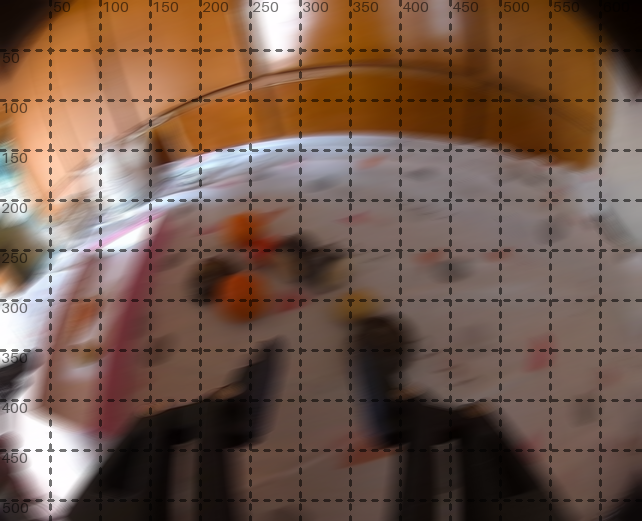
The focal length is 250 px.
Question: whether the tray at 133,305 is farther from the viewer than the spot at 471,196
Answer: No

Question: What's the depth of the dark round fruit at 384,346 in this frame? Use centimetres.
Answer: Approx. 14.8 cm

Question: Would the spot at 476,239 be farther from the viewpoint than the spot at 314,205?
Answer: No

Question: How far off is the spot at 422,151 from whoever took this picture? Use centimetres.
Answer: Approx. 34.5 cm

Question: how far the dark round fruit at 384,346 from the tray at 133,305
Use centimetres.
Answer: Approx. 24.3 cm

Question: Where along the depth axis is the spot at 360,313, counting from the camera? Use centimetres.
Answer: Approx. 17.5 cm

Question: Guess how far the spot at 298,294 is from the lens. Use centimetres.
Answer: Approx. 21.2 cm

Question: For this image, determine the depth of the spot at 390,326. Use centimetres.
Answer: Approx. 15.8 cm

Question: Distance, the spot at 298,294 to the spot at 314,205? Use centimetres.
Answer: Approx. 13.4 cm

